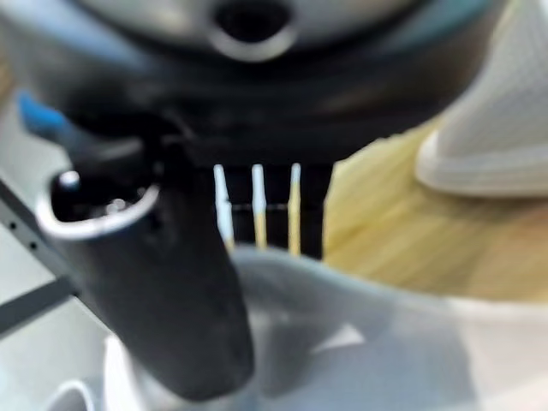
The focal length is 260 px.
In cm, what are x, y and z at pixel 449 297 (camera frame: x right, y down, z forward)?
(7.9, 3.8, 11.5)

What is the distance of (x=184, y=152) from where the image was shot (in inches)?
2.31

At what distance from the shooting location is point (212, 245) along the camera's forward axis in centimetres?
6.2

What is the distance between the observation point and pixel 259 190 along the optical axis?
159mm

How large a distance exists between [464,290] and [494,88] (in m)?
0.095

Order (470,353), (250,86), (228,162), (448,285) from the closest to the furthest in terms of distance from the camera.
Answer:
(250,86)
(228,162)
(470,353)
(448,285)

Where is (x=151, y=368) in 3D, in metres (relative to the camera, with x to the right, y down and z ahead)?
(-0.035, 0.044, 0.074)

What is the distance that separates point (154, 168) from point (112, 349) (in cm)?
8.7

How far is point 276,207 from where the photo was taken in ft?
0.474

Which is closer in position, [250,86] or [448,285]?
[250,86]

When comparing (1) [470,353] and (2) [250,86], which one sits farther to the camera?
(1) [470,353]

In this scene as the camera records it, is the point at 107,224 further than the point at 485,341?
No

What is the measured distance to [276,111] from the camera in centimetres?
4.7

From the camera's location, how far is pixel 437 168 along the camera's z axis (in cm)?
16.5

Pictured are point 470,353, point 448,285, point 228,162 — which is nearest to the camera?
point 228,162

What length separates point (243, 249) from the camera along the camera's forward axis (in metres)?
0.115

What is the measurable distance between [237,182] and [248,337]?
0.212 ft

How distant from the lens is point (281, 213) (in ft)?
0.483

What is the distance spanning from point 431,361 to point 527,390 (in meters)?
0.029

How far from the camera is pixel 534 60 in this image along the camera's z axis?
0.321 feet

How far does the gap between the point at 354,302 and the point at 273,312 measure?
0.121ft

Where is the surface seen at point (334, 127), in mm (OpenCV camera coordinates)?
(13, -18, 54)
